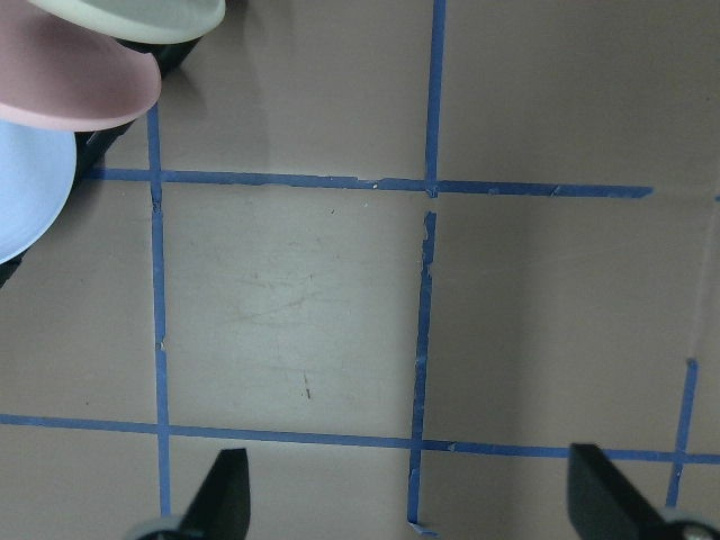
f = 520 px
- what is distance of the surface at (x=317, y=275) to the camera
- 46.6 cm
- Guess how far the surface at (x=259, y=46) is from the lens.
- 43.3 cm
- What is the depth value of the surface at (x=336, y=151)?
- 44.6 cm
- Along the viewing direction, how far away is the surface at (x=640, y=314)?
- 45.7 cm
